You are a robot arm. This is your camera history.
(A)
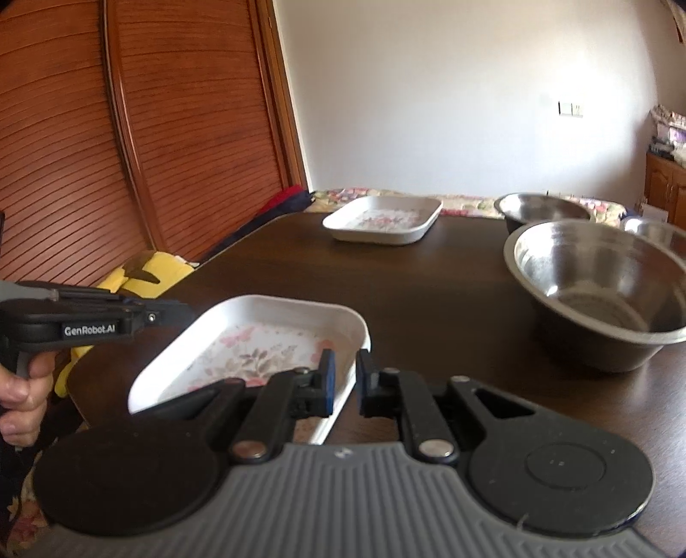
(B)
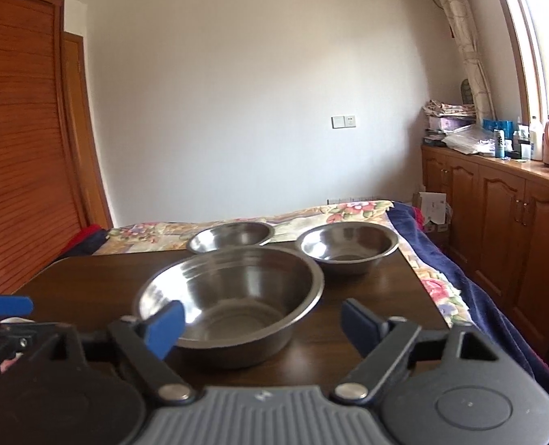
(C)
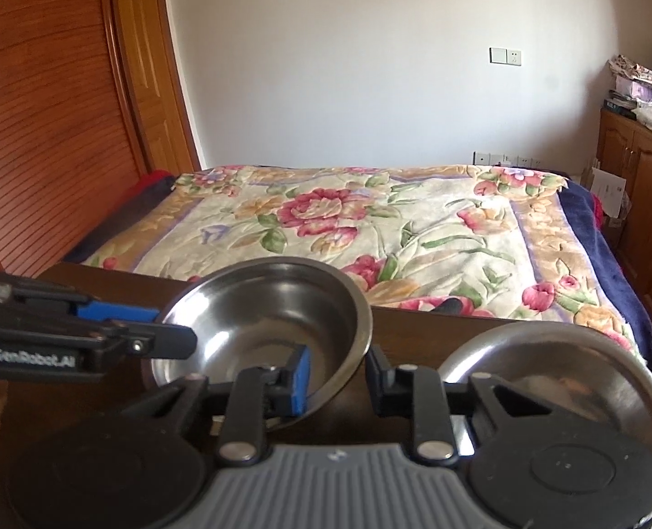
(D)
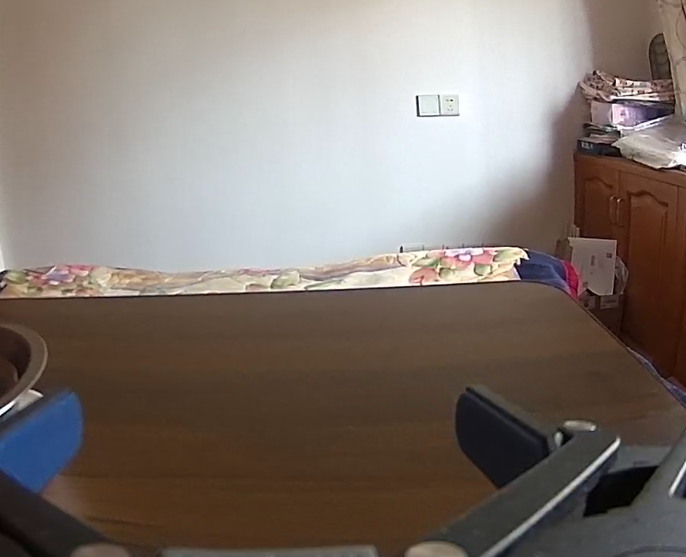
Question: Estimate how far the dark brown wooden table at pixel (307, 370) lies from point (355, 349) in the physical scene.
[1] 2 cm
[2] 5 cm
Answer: [2]

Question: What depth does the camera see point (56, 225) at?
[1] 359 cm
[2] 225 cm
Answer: [2]

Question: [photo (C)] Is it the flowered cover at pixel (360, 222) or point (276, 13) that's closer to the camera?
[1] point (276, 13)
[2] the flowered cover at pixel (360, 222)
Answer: [2]

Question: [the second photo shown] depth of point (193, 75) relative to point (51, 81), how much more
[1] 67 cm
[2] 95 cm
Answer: [2]

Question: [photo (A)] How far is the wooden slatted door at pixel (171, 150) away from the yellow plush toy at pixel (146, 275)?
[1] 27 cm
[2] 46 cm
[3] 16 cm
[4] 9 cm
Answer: [2]

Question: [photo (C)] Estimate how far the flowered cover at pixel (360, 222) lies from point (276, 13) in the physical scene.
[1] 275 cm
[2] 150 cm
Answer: [2]

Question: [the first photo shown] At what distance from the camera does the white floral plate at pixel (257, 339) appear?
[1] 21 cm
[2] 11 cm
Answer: [1]

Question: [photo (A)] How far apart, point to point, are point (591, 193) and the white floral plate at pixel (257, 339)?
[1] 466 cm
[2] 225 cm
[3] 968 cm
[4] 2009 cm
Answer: [2]

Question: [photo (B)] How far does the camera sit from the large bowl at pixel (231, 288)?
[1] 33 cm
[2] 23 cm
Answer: [1]

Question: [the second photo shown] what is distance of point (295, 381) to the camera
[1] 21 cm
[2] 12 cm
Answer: [1]

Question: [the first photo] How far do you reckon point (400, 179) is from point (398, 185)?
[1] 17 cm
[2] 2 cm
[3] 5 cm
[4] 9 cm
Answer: [3]

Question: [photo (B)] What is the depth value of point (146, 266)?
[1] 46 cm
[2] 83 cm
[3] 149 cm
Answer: [1]

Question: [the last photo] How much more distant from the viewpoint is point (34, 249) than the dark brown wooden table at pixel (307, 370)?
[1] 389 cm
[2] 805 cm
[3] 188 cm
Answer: [3]

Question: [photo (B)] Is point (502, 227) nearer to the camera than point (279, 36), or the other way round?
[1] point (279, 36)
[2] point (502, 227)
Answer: [2]

